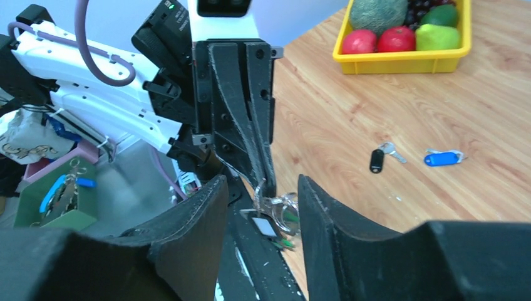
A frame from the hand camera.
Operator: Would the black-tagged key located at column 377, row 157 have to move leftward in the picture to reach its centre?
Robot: Yes
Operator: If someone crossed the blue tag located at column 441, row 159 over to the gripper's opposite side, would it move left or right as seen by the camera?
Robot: Left
